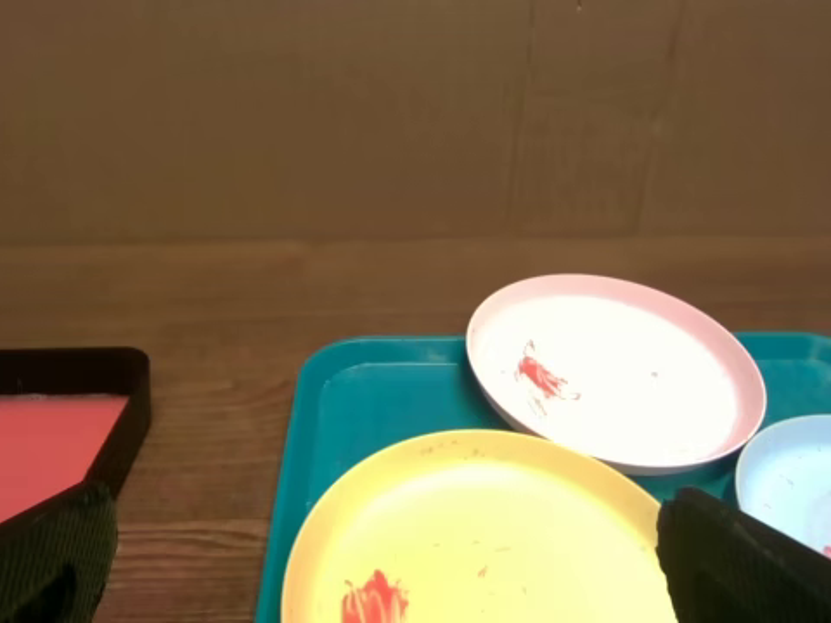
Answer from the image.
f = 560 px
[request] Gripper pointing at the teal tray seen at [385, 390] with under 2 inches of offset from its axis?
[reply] No.
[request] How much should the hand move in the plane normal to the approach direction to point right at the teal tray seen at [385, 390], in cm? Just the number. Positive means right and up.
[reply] -0.3, -14.3
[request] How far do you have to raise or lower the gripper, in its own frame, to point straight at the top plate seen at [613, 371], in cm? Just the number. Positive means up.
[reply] -13.4
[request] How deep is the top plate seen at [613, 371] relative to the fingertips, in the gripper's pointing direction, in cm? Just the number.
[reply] 26.0
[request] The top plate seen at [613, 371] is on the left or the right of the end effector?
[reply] right
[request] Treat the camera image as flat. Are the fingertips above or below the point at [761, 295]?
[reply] Below.
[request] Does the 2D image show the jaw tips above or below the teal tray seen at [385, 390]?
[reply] Below.
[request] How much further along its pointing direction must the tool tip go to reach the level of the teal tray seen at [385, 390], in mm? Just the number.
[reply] 250
